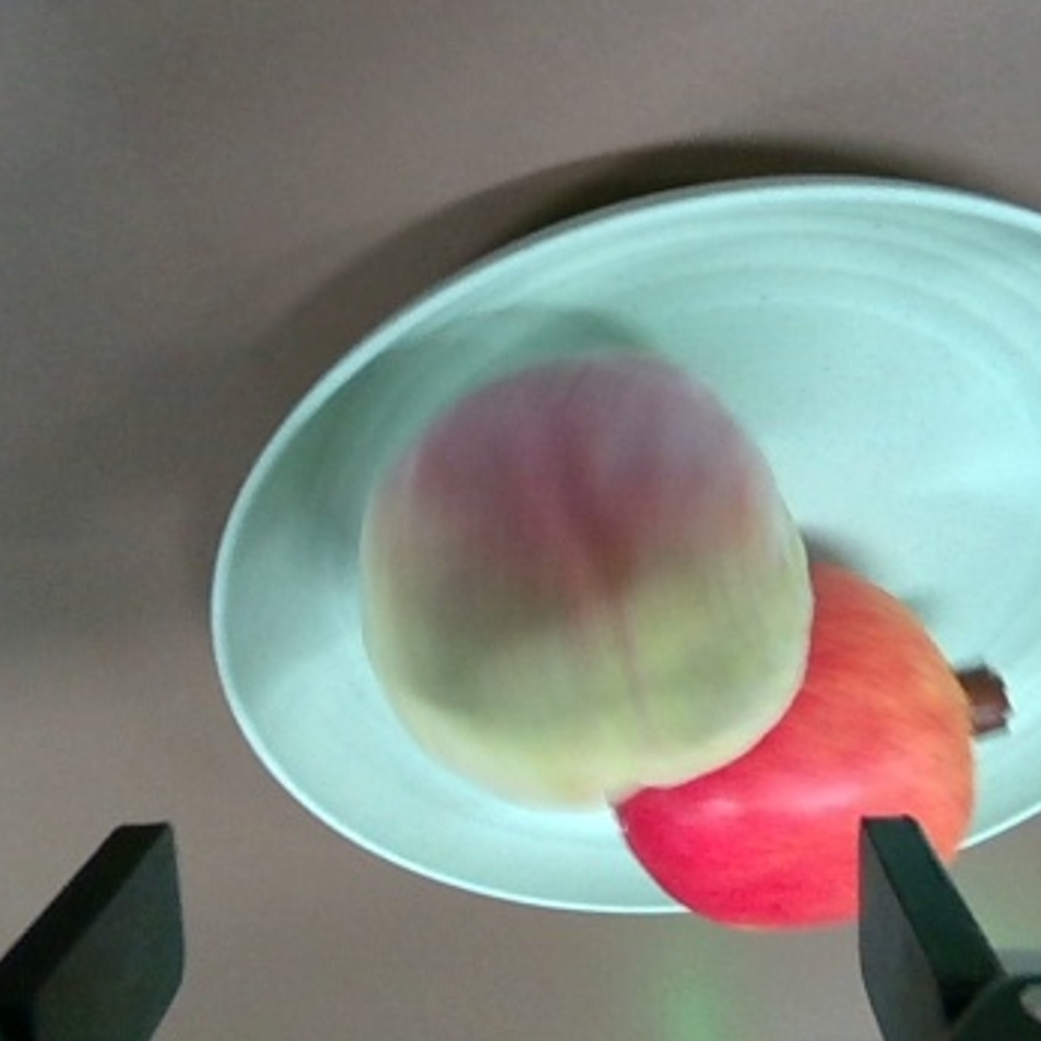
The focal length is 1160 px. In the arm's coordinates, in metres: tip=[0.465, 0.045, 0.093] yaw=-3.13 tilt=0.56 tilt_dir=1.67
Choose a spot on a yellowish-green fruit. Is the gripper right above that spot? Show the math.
Yellowish-green fruit: pixel (584, 584)
Spot straight below the gripper: (517, 681)
Gap right in the image ≈ 0.011 m
Gap up in the image ≈ 0.012 m
Image right, in the arm's axes = (cos(yaw), sin(yaw)) = (cos(-3.13), sin(-3.13)) = (-1.000, -0.012)
Image up, in the arm's axes = (-sin(yaw), cos(yaw)) = (0.012, -1.000)
Move = gap right × image right + gap up × image up = 0.011 × (-1.000, -0.012) + 0.012 × (0.012, -1.000) = (-0.011, -0.012) m
Target = tip + move = (0.465, 0.045) + (-0.011, -0.012) = (0.454, 0.033) m
Distance to move = √((-0.011)² + (-0.012)²) = 0.016 m
Lined up (within 0.02 m)? 0.016 < 0.02, so yes
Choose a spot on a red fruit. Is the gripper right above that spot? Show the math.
Red fruit: pixel (830, 764)
Spot straight below the gripper: (517, 681)
Gap right in the image ≈ 0.058 m
Gap up in the image ≈ -0.040 m
Image right, in the arm's axes = (cos(yaw), sin(yaw)) = (cos(-3.13), sin(-3.13)) = (-1.000, -0.012)
Image up, in the arm's axes = (-sin(yaw), cos(yaw)) = (0.012, -1.000)
Move = gap right × image right + gap up × image up = 0.058 × (-1.000, -0.012) + (-0.040) × (0.012, -1.000) = (-0.058, 0.039) m
Target = tip + move = (0.465, 0.045) + (-0.058, 0.039) = (0.407, 0.084) m
Distance to move = √((-0.058)² + 0.039²) = 0.070 m
Lined up (within 0.02 m)? 0.070 ≥ 0.02, so no
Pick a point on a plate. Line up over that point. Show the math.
Plate: pixel (1039, 420)
Spot straight below the gripper: (517, 681)
Gap right in the image ≈ 0.111 m
Gap up in the image ≈ -0.003 m
Image right, in the arm's axes = (cos(yaw), sin(yaw)) = (cos(-3.13), sin(-3.13)) = (-1.000, -0.012)
Image up, in the arm's axes = (-sin(yaw), cos(yaw)) = (0.012, -1.000)
Move = gap right × image right + gap up × image up = 0.111 × (-1.000, -0.012) + (-0.003) × (0.012, -1.000) = (-0.111, 0.002) m
Target = tip + move = (0.465, 0.045) + (-0.111, 0.002) = (0.354, 0.047) m
Distance to move = √((-0.111)² + 0.002²) = 0.111 m
Lined up before moving (within 0.02 m)? 0.111 ≥ 0.02, so no
